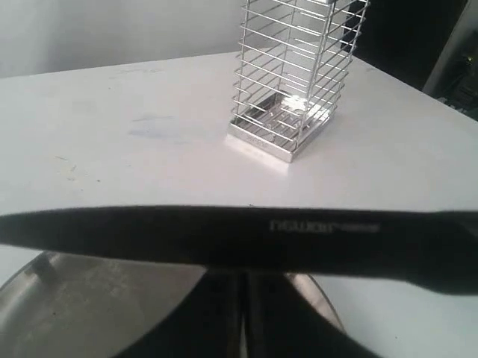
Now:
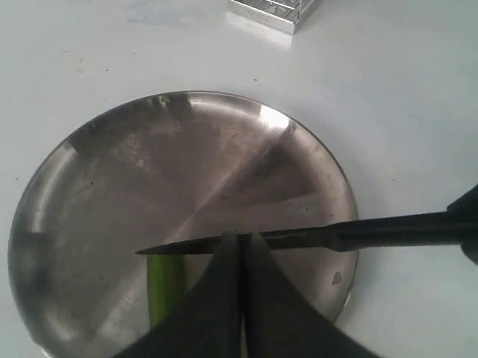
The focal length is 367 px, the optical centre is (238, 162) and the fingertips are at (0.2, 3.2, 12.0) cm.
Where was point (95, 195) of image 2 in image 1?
[57, 329]
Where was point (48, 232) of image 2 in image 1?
out of view
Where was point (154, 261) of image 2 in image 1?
out of view
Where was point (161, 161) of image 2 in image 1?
[141, 291]
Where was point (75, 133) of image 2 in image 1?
[38, 258]
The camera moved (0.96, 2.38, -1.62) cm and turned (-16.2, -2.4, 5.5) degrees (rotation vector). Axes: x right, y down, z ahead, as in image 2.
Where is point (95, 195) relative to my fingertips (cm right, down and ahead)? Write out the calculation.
Same point in image 1: (57, 329)
Lens distortion: small
Without the rotation = (57, 329) rotated by (16.2, 2.4, -5.5) degrees = (100, 227)
Parallax in y = 227 - 195 = 32 px
Pixels from centre = 227 - 162 = 65 px
Depth = (focal length · move down - pixels from centre · move ahead) / parallax = (367 · 2.38 - 65 · (-1.62)) / 32 = (873.46 - (-105.3)) / 32 = 978.76 / 32 = 30.6 cm
Right of the camera = (x - centre x) · depth / focal length = (95 - 238) · 30.6 / 367 = -11.9 cm
Down from the camera = (y - centre y) · depth / focal length = (195 - 162) · 30.6 / 367 = 2.8 cm
From the fingertips = (right, down, depth) - fingertips = (-11.9, 2.8, 30.6) - (0.2, 3.2, 12.0) = (-12.1, -0.4, 18.6) cm
If I closed now, would that point be between the fingertips? no
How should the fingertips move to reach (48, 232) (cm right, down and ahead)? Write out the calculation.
Same point in image 1: out of view, so can't triangulate
Depth ≈ 28.4 cm
Right of the camera ≈ -14.5 cm
Down from the camera ≈ 5.3 cm
From the fingertips = (right, down, depth) - fingertips = (-14.5, 5.3, 28.4) - (0.2, 3.2, 12.0) = (-14.7, 2.1, 16.4) cm
If I closed now, would that point be between the fingertips? no
